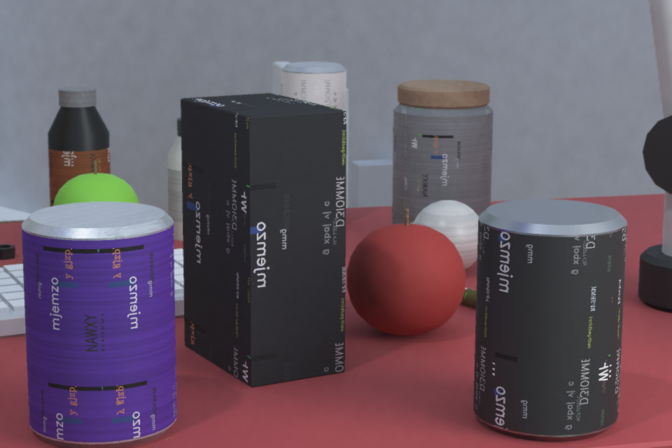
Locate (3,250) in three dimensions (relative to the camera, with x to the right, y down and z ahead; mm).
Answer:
(-249, 20, 1106)

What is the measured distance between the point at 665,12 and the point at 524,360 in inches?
12.91

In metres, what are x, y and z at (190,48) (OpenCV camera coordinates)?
(-0.460, -0.555, 4.668)

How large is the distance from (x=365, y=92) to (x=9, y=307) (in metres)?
3.305

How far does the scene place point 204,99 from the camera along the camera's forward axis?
2.806ft

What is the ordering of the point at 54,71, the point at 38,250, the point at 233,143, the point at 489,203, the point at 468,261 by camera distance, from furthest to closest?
the point at 54,71 > the point at 489,203 > the point at 468,261 > the point at 233,143 > the point at 38,250

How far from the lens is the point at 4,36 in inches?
210.76

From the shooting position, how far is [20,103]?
5.346m

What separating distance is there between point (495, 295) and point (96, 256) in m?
0.195

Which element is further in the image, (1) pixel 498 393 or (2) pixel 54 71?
(2) pixel 54 71

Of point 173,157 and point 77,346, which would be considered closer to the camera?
point 77,346

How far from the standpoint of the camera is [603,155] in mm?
3671

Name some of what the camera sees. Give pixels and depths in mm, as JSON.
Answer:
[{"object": "can", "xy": [549, 318], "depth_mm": 715}, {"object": "jar", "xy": [441, 145], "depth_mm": 1114}]

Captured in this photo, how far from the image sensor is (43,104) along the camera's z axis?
525.3cm

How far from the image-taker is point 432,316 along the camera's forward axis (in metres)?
0.891

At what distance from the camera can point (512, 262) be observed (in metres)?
0.717

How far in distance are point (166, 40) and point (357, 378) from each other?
4010mm

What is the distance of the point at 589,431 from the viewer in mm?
731
